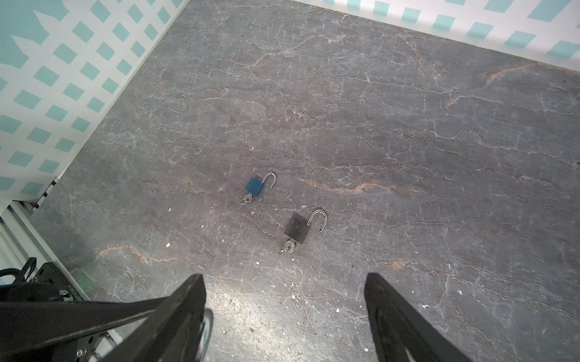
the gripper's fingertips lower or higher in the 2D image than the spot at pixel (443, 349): higher
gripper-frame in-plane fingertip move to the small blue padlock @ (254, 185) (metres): left 0.05, down 0.09
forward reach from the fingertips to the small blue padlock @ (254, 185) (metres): 0.25
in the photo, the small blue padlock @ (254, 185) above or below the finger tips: above
